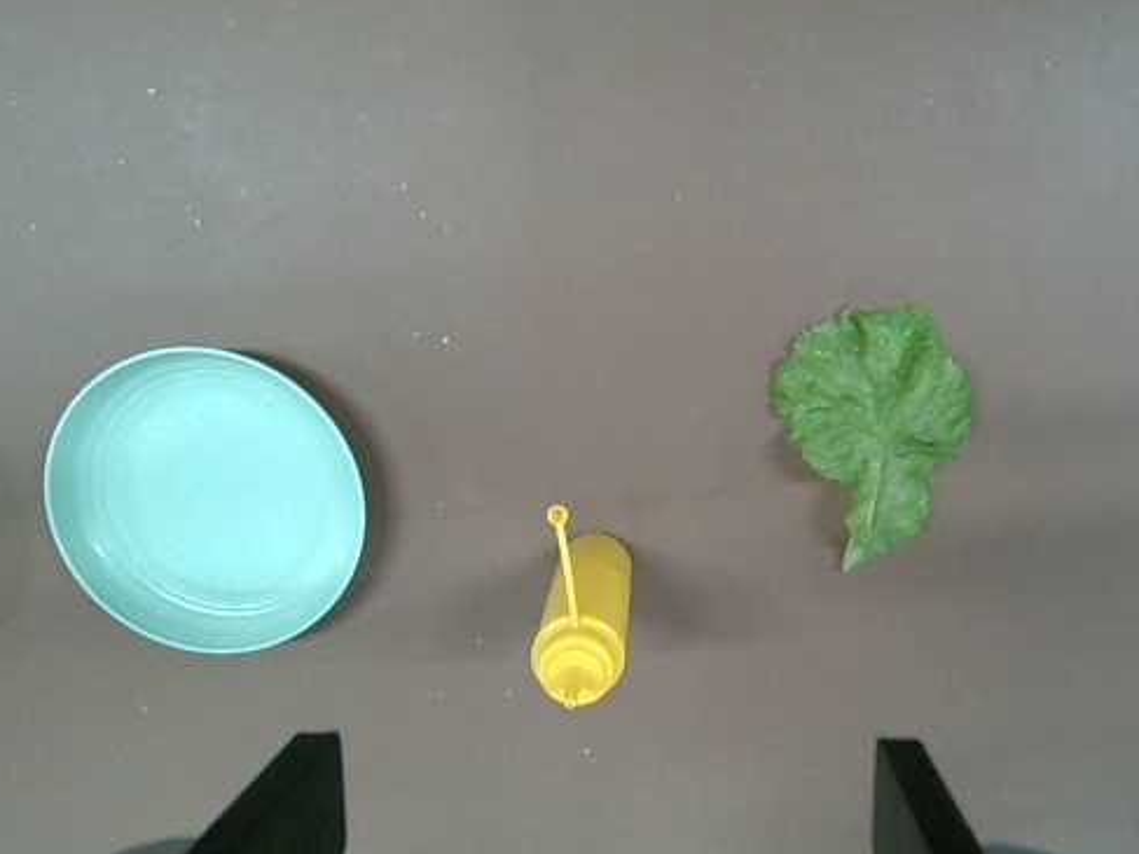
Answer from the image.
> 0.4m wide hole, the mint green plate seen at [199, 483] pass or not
yep
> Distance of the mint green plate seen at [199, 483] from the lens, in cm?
Approximately 57.8cm.
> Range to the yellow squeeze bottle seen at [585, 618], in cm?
I'd say 46.2cm.
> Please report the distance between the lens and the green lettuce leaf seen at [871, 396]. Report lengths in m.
Roughly 0.567m from the viewpoint.
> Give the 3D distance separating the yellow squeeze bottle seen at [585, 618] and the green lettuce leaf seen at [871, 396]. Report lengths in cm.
That's roughly 23.0cm.
